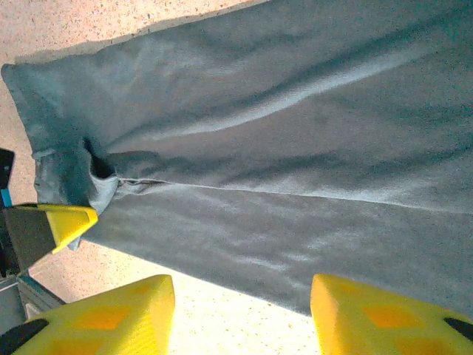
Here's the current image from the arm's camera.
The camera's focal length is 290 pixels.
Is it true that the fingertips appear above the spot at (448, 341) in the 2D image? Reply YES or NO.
YES
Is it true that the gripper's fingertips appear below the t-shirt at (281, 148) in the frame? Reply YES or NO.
YES
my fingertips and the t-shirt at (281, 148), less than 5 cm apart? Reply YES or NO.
NO
